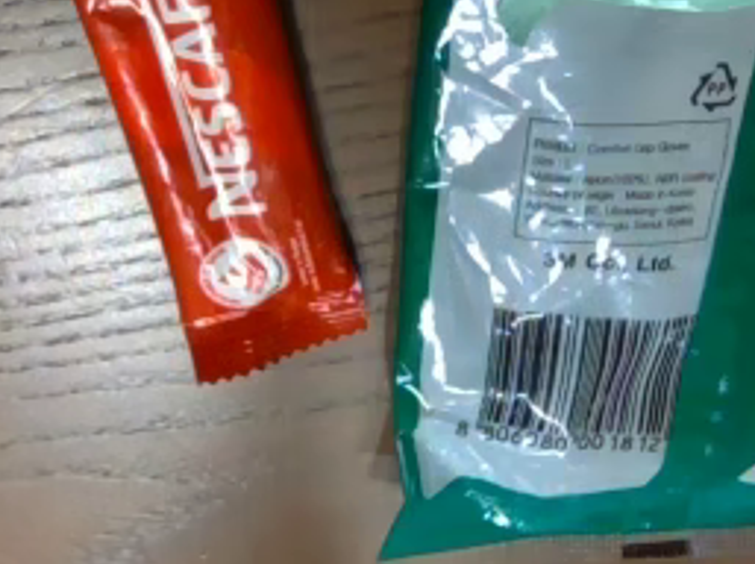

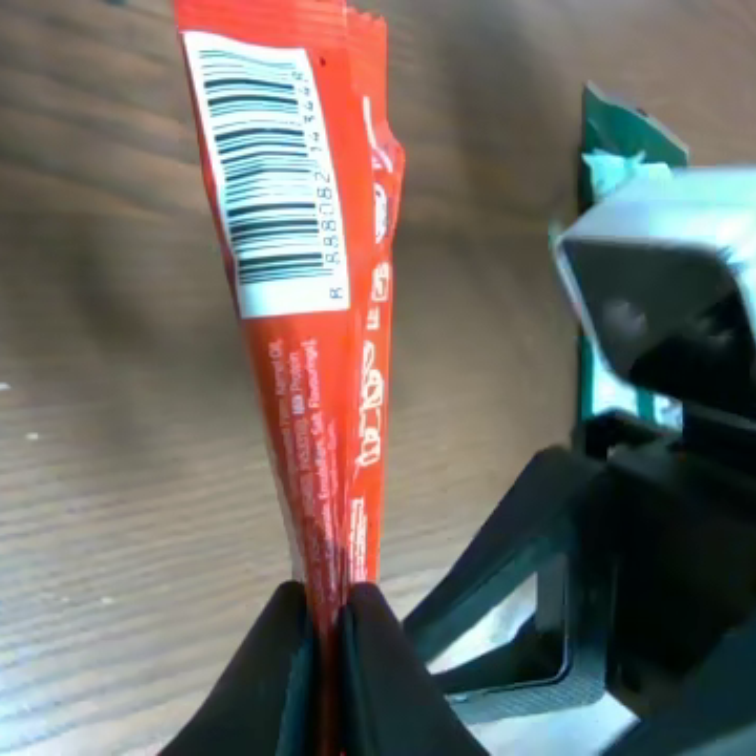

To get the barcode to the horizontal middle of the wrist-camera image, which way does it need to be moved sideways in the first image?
left

